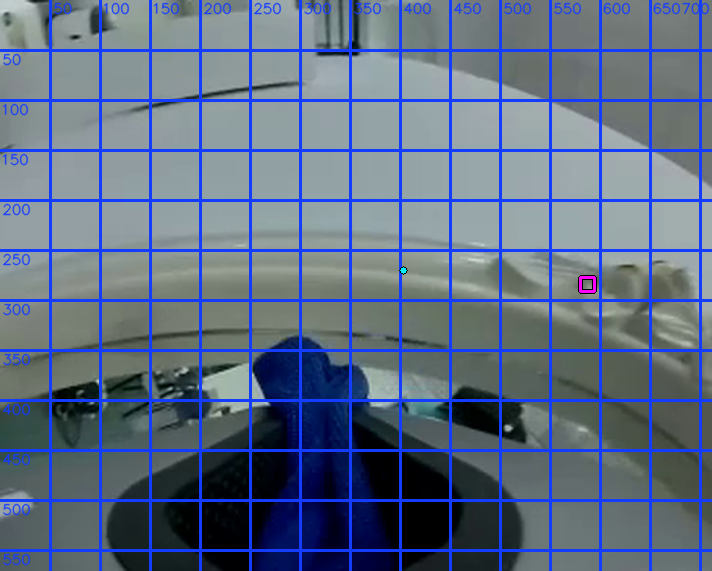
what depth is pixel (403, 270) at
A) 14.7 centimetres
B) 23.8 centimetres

A) 14.7 centimetres

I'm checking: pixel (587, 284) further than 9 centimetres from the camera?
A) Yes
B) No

A) Yes

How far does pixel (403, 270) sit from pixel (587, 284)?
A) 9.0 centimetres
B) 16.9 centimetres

A) 9.0 centimetres

